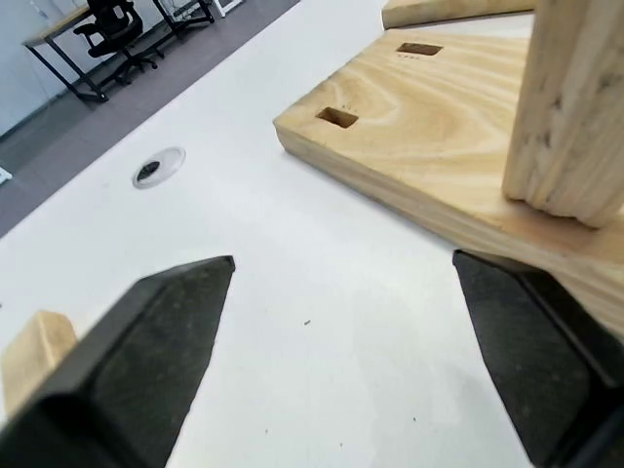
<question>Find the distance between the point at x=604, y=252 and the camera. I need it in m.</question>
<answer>0.10 m</answer>
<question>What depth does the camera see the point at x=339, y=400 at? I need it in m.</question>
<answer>0.13 m</answer>
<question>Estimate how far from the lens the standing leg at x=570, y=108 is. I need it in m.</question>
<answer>0.08 m</answer>
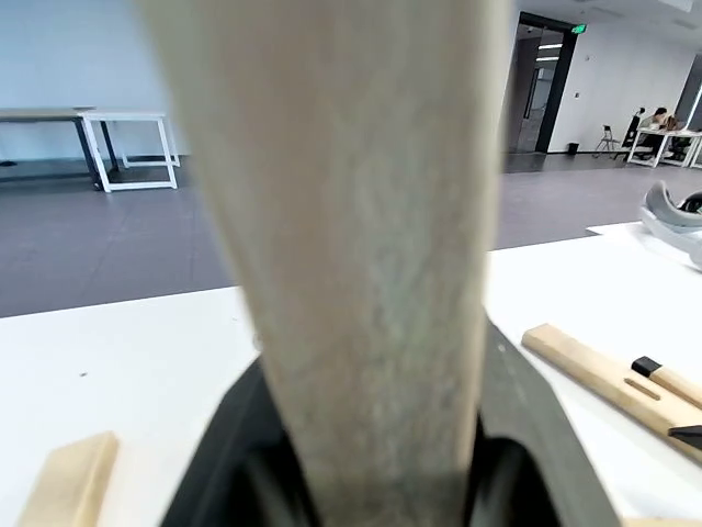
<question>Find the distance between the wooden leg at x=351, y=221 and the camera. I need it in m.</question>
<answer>0.04 m</answer>
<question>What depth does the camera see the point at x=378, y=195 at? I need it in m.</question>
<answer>0.04 m</answer>
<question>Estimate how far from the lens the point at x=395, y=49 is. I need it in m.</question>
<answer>0.04 m</answer>
